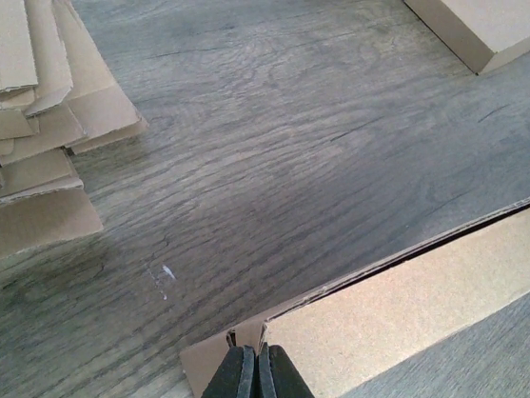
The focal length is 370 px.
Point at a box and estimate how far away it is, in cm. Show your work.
Position in the image: (357, 326)
Edges: (364, 270), (403, 359)
Apparent size = √((403 − 364)² + (359 − 270)²) = 97 px
Actual size ≈ 3.2 cm
Distance = focal length × actual size ÷ apparent size = 370 × 3.2 ÷ 97 = 12.2 cm
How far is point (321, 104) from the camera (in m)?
0.356
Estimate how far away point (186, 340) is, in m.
0.235
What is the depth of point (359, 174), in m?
0.331
